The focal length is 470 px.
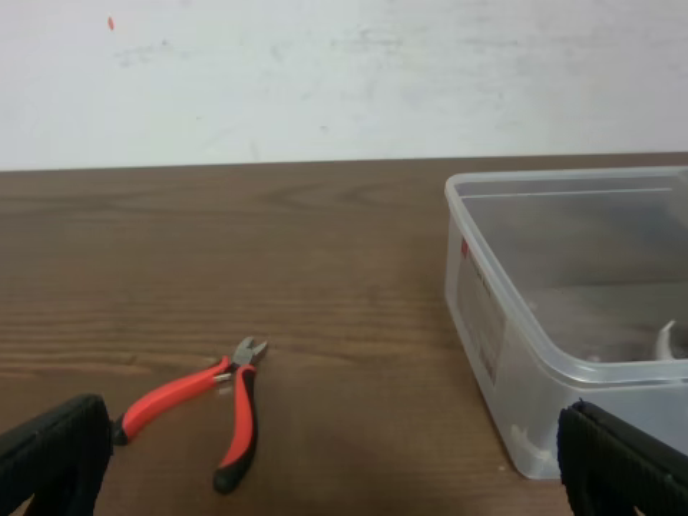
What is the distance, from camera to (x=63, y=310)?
358 millimetres

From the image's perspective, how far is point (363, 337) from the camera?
337 millimetres

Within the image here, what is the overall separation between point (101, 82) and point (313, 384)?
44.4 centimetres

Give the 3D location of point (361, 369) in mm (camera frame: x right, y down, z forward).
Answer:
(12, 74, 312)

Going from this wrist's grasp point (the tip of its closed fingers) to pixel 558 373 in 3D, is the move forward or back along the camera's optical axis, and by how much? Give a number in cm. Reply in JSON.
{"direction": "forward", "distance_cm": 9.2}

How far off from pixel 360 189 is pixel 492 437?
32.8 centimetres

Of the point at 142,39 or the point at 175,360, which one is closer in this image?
the point at 175,360

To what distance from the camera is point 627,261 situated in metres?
0.389

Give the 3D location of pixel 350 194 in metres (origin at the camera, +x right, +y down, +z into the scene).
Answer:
(0.007, -0.071, 0.523)

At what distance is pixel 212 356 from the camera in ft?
1.052

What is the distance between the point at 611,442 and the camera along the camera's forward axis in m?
0.078

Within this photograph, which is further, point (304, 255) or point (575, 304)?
point (304, 255)

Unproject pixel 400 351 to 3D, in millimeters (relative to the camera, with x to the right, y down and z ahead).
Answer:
(39, 66, 326)

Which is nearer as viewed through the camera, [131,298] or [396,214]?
[131,298]

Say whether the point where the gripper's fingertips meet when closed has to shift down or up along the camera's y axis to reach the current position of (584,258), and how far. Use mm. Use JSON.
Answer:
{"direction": "up", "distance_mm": 33}

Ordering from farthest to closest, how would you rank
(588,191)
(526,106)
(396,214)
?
(526,106)
(396,214)
(588,191)

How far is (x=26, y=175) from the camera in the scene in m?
0.561

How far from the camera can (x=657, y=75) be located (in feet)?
1.847

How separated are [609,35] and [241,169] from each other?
1.502ft

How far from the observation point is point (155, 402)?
0.914 ft

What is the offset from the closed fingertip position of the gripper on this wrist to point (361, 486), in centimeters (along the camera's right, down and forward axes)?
(1.2, 8.7, 15.0)

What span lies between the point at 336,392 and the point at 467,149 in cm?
41.3

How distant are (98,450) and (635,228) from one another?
399 mm

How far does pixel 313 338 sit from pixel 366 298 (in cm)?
6.0

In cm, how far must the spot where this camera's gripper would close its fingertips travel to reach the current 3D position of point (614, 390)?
14.4

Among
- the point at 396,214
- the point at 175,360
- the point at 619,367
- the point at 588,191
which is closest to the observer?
the point at 619,367

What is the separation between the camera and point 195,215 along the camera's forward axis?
1.577ft
